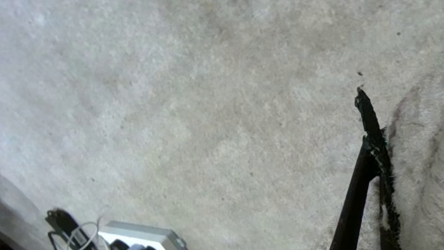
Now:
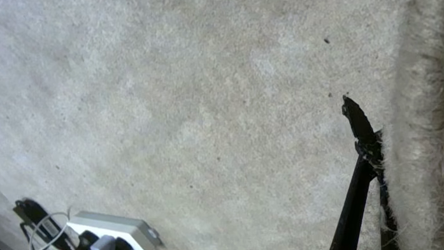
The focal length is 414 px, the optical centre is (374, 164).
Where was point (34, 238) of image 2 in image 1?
[60, 246]
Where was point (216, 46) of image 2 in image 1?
[258, 75]
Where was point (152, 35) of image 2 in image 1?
[199, 64]
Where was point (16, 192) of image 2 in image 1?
[48, 203]
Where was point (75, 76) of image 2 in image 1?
[121, 98]
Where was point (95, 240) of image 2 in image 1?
[126, 248]
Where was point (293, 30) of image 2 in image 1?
[330, 64]
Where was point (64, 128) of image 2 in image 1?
[104, 144]
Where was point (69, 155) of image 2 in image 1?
[106, 169]
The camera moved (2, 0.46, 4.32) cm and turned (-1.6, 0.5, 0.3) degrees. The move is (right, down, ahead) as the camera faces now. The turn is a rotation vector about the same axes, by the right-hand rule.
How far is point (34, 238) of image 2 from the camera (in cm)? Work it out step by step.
Match in image 1: (60, 246)
Lens distortion: too large to triangulate
Depth by eye ≈ 91.6 cm
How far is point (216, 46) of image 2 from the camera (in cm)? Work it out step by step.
Match in image 1: (258, 75)
Lens distortion: small
With the camera's turn undone = (258, 75) rotated by (1.6, -0.5, -0.3) degrees = (253, 63)
Parallax in x = 253 - 216 = 37 px
Pixels from centre = 253 - 374 = -121 px
Depth = (focal length * move right - pixels from centre * move ahead) / parallax = (414 * 2 - (-121) * 4.32) / 37 = (828 - (-522.72)) / 37 = 1350.72 / 37 = 36.5 cm
